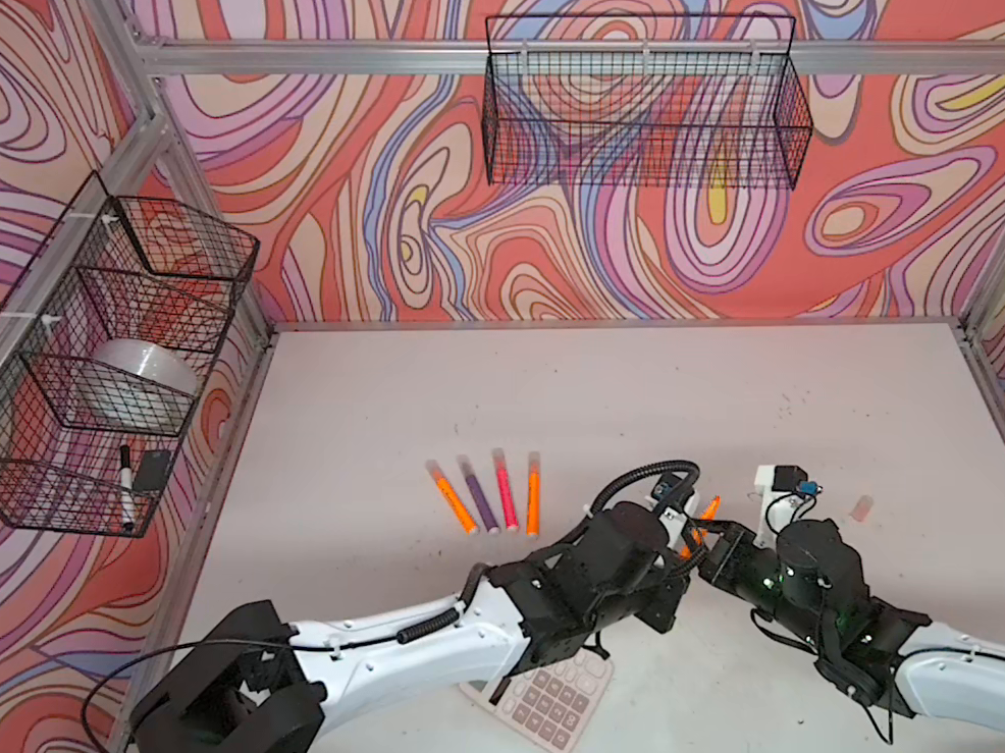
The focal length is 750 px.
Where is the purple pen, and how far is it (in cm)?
(464, 465), 105.5 cm
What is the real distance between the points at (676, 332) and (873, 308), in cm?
34.1
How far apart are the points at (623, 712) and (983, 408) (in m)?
0.725
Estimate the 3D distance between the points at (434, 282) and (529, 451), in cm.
34.5
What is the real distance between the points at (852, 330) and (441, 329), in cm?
70.0
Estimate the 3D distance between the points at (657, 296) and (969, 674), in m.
0.811
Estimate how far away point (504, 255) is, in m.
1.178
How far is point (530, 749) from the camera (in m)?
0.813
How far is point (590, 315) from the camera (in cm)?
128.0
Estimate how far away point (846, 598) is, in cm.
64.1
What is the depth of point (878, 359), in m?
1.256
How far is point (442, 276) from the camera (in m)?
1.210
